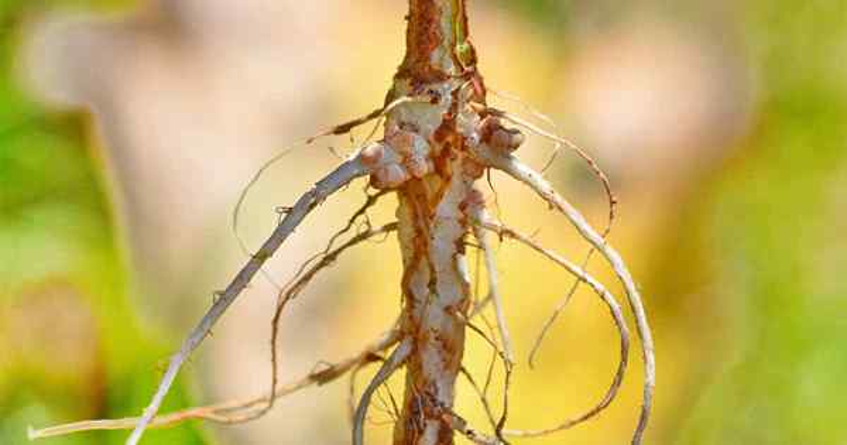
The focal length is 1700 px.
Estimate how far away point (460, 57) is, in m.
0.183
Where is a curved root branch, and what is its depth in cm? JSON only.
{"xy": [301, 286], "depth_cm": 19.1}
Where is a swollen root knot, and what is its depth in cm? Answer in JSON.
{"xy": [398, 158], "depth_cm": 18.1}
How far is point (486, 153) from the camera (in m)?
0.184
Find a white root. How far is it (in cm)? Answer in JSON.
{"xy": [493, 281], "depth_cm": 20.0}
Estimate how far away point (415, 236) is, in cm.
18.8
